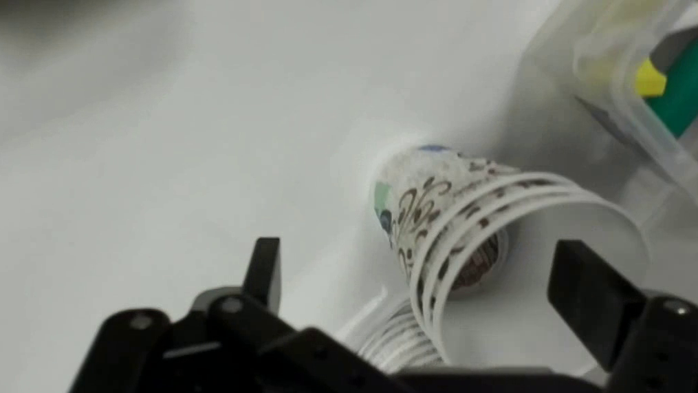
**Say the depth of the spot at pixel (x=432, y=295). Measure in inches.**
The depth is 8.2 in.

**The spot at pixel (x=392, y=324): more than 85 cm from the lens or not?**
no

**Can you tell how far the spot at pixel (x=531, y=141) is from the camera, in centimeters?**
I'd say 33.0 cm.

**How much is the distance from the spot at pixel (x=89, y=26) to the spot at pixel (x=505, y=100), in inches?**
My estimate is 9.3 in.

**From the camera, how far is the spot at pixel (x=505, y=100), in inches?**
Roughly 12.4 in.

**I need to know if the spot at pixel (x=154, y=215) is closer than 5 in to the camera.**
no

